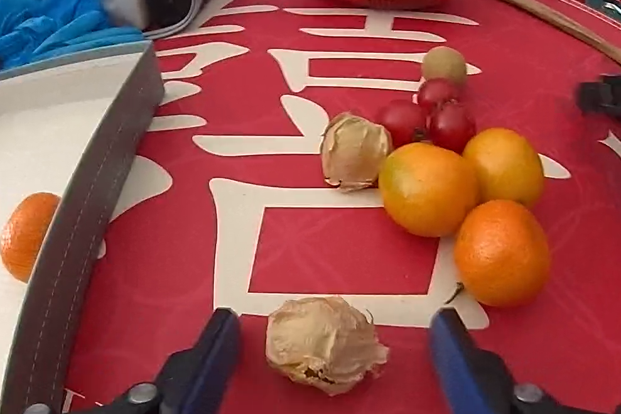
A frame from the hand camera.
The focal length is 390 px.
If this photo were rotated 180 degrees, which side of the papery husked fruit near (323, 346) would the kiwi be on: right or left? left
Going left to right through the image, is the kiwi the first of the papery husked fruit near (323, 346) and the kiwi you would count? no
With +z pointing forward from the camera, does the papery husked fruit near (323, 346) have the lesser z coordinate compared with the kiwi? yes
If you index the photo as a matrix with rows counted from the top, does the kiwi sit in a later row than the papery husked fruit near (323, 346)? no
